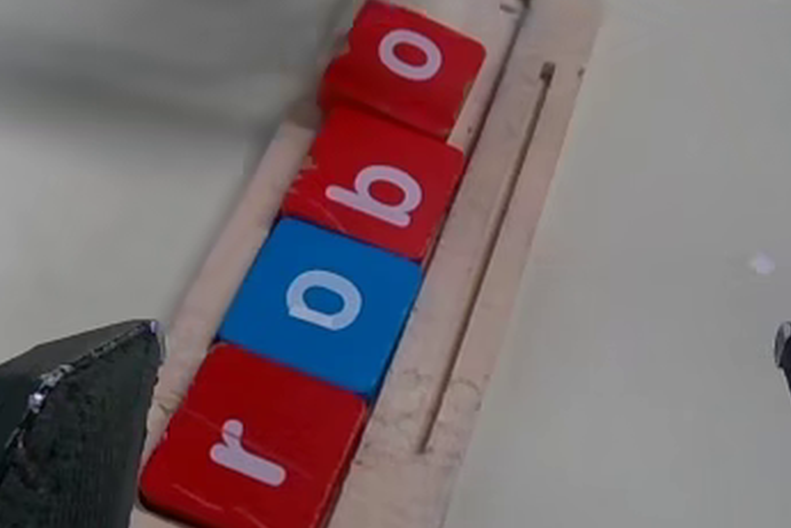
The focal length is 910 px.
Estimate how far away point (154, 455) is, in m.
0.148
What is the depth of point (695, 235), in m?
0.191
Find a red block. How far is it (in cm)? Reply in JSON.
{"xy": [248, 462], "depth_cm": 14.9}
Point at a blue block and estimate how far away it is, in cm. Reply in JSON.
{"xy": [322, 306], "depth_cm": 16.6}
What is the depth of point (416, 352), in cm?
16.6
